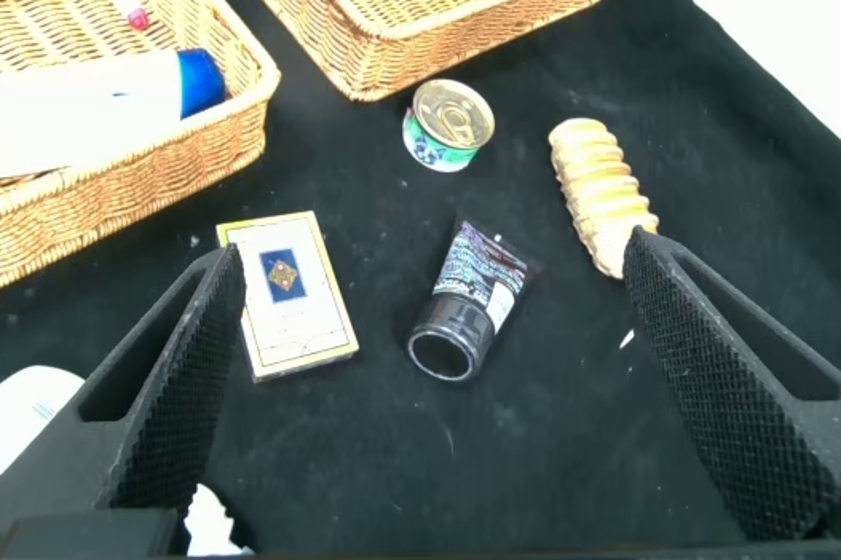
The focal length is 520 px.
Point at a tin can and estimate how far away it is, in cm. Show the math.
Pixel: (450, 118)
Endpoints: (428, 164), (467, 86)
Apparent span = sqrt((467 - 428)^2 + (164 - 86)^2) = 87 px
Physical span ≈ 6.8 cm
Distance from the camera = focal length * physical span / apparent span = 520 * 6.8 / 87 = 40.6 cm
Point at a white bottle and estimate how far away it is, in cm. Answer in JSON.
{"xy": [39, 120], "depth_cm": 27.8}
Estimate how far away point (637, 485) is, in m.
0.34
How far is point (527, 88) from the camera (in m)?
0.48
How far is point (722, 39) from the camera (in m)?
0.64
